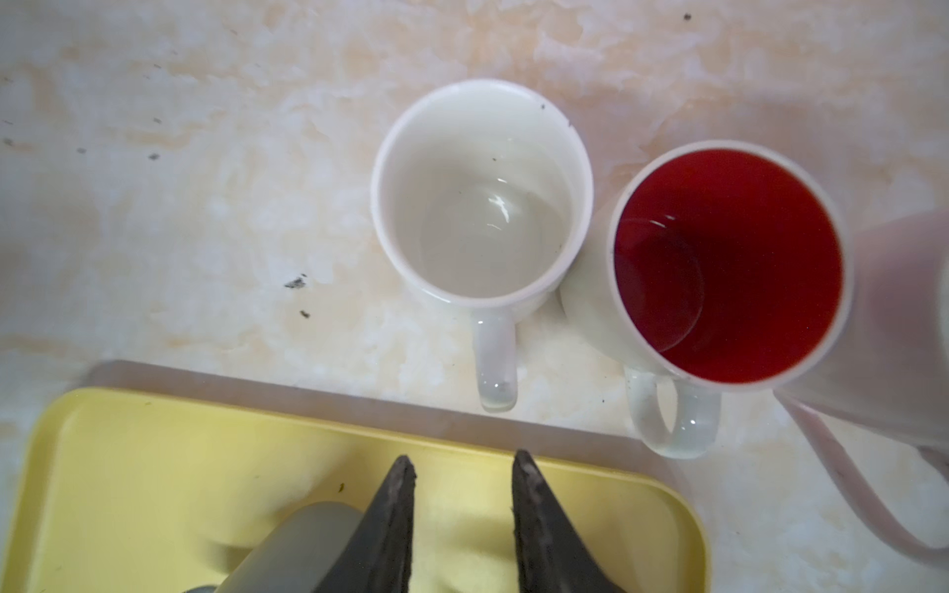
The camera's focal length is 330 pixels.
Query: how far should the hand go to the side and up or down to be in front of the white mug at x=477, y=205
Result: The move is 0.8 centimetres right and 3.7 centimetres up.
Query: How much should the hand move in the plane perpendicular to the gripper's axis to point right at the red-lined mug at x=719, y=266?
Result: Just 13.2 centimetres right and 1.9 centimetres up.
Query: Calculate the tool-frame translation, excluding approach, that aligns the gripper with the grey mug at x=297, y=550.
Result: Translate 7.7 centimetres left and 8.3 centimetres down.
Query: If I'm looking through this camera, how far away is the red-lined mug at x=719, y=266?
Result: Its depth is about 17.2 centimetres.
Query: How far should I advance the hand so its fingertips are level with the grey mug at x=297, y=550?
Result: Roughly 2.3 centimetres.
